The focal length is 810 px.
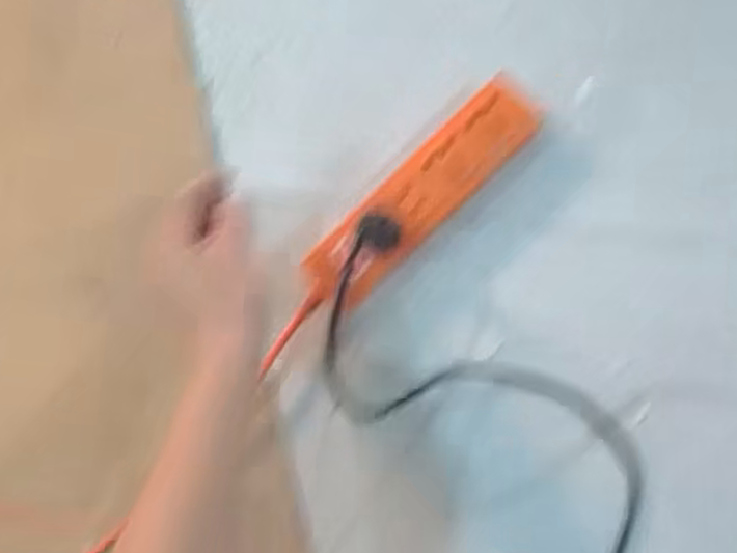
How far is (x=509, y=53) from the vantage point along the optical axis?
67.4cm

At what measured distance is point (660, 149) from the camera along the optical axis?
2.032 ft

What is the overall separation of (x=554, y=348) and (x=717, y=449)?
14.2 centimetres

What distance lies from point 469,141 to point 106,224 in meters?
0.313

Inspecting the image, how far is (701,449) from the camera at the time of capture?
0.606 metres

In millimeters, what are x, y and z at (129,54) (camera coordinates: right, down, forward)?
(-210, -194, 724)

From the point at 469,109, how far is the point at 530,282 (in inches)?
5.67

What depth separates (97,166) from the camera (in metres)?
0.716

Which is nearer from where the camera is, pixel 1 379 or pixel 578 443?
pixel 578 443

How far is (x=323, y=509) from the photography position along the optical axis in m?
0.650

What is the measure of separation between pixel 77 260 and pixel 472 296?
34.2 centimetres

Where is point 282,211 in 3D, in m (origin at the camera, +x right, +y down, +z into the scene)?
(-0.072, -0.054, 0.687)

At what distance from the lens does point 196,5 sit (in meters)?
0.716

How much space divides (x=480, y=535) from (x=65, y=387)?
0.379 m

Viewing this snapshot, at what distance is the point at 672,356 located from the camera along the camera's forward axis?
60.9 centimetres

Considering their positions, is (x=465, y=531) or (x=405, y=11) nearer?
(x=465, y=531)

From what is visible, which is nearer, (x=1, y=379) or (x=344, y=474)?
(x=344, y=474)

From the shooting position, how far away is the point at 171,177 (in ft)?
2.237

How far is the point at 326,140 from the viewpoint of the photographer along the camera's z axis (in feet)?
2.260

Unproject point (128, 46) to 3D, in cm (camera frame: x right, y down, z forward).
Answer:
(-21.1, -20.2, 72.5)

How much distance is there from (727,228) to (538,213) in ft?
0.458
